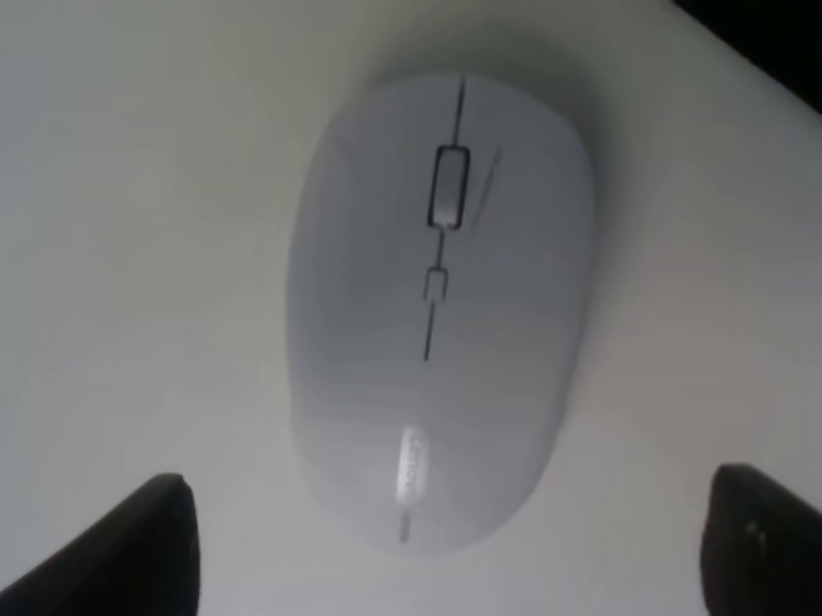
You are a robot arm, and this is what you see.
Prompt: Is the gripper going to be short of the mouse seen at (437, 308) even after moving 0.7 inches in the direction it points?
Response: Yes

